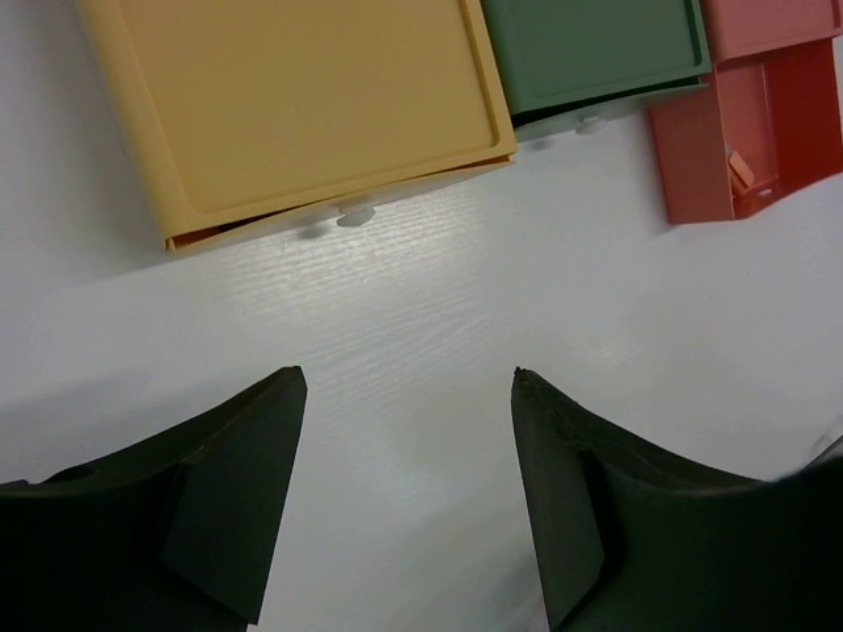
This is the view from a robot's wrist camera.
Query: how far in front of the tool tip is the white knob at (593,124), along the approach
Tell me briefly.
Result: The white knob at (593,124): 254 millimeters.
Query: What's the approach distance from the fingertips to the red drawer at (744,26)? Tell me briefly.
Result: About 327 millimeters.
Query: Say the depth of the mustard yellow box at (273,112). Tell me briefly.
Result: I'd estimate 226 millimeters.
Query: gripper to the mustard yellow box at (273,112): go left or go right? Tell me briefly.
Result: Left, no doubt.
Query: Where's the white knob at (593,124) relative to the claw, left or right? Tell me briefly.
Result: It's right for the white knob at (593,124).
Query: Operator question: is the red drawer at (744,26) on the right of the gripper?
Result: yes
